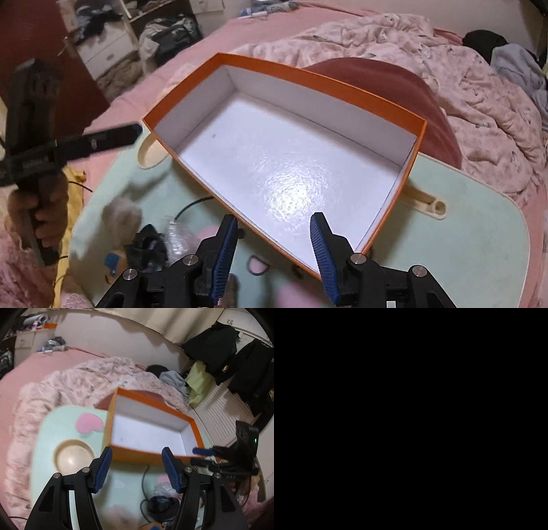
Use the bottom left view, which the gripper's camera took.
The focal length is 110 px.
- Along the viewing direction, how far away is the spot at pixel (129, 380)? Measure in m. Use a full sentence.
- Measured from the camera, the spot at pixel (129, 380) is 0.576 m away.
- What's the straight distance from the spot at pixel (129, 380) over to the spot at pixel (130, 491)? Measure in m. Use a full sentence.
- The direct distance between the spot at pixel (129, 380) and the spot at pixel (130, 491) works out to 0.560 m.
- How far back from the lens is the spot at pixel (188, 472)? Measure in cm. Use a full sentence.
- In this image, the depth of the spot at pixel (188, 472) is roughly 6.8 cm.
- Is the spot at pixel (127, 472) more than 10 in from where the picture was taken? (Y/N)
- N
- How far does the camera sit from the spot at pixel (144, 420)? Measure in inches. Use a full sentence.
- Along the camera's viewing axis, the spot at pixel (144, 420) is 10.7 in out.
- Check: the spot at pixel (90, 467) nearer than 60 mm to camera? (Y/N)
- N
